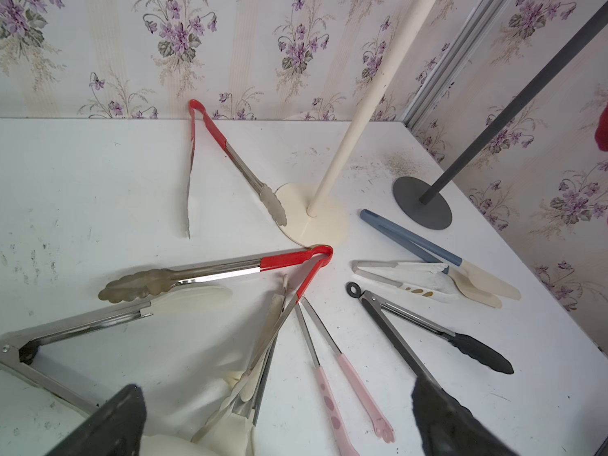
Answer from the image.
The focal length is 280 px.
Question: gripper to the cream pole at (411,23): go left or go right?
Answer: Right

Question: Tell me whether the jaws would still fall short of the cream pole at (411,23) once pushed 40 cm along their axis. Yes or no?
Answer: No

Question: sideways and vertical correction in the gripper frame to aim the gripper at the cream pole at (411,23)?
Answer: Right by 12.2 cm, then up by 14.2 cm

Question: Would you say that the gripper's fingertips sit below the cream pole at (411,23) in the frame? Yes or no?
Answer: Yes

